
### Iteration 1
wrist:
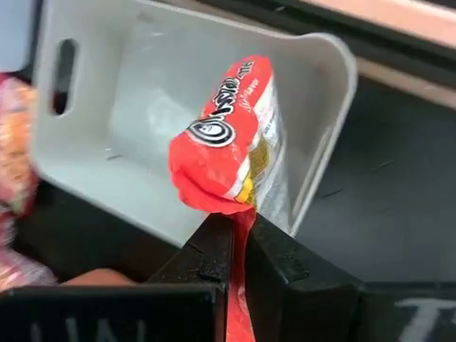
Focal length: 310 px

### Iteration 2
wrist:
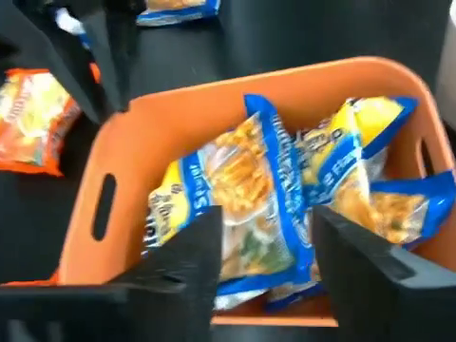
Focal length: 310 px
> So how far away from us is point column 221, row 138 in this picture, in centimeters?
22.3 cm.
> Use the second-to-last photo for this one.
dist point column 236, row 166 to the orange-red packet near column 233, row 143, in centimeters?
0.8 cm.
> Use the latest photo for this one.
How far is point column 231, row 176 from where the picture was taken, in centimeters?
20.2 cm.
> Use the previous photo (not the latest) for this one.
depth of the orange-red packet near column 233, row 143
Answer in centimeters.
8.9 cm.
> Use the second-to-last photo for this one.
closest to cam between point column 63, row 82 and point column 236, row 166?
Point column 236, row 166.
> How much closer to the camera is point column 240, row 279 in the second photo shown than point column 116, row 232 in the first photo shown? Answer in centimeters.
14.2 cm.
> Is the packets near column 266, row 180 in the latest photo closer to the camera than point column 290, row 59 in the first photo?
Yes.
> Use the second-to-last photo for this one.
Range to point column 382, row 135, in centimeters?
22.0 cm.
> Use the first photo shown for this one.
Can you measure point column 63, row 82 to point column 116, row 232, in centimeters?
15.8 cm.
